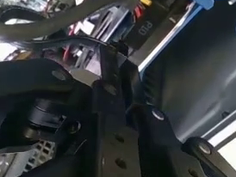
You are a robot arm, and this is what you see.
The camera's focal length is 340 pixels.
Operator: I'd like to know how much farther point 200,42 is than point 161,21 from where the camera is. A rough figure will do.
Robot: 103mm.
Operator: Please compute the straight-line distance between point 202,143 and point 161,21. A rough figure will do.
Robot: 56mm.
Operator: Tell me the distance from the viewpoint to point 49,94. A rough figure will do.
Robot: 107mm.
